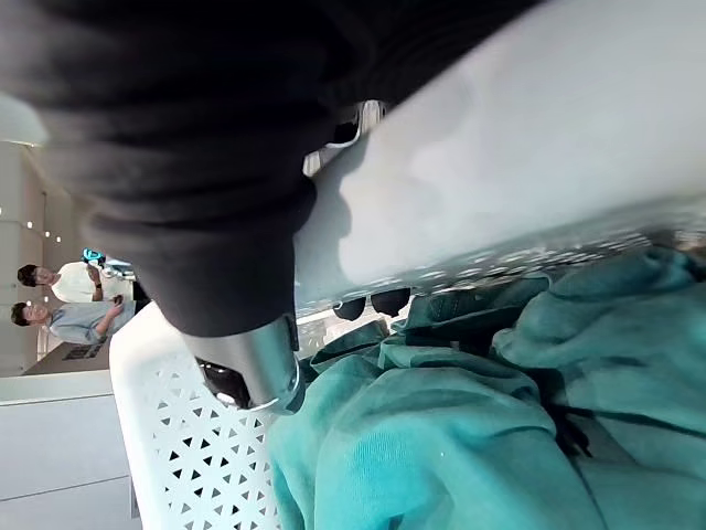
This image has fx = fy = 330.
The distance between the lens and point 323,192 is 0.064 m.
Measured from the camera, the farther of point 654,377 and point 307,99 is point 654,377.
Of point 460,443 and point 276,277, the camera is farther from point 460,443.
The depth of point 409,415 is 0.093 m.
